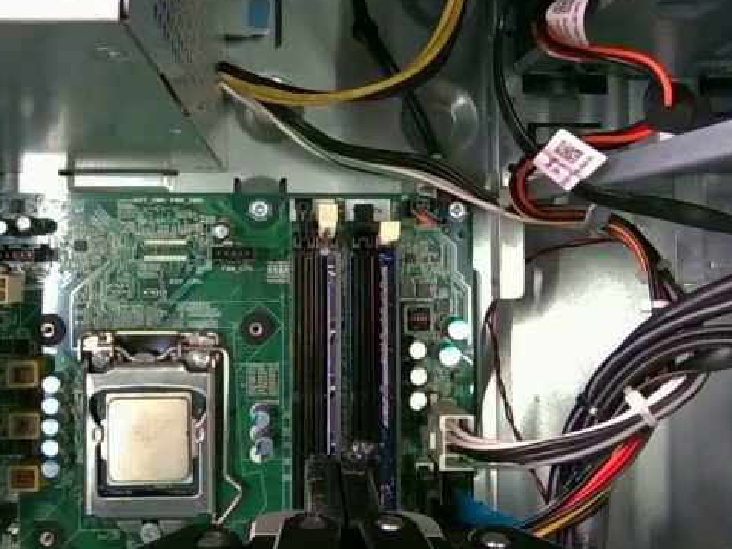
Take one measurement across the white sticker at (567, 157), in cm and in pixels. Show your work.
Physical size ≈ 1.3 cm
Edges: (549, 143), (588, 175)
Size in the image = sqrt((588 - 549)^2 + (175 - 143)^2) = 50 px
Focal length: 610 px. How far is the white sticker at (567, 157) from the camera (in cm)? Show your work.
Depth = focal length * physical size / size in the image = 610 * 1.3 / 50 = 15.9 cm
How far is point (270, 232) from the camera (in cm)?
22.4
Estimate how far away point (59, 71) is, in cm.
10.4
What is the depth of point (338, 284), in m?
0.22
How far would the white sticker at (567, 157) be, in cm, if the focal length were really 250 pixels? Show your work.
Depth = focal length * physical size / size in the image = 250 * 1.3 / 50 = 6.5 cm
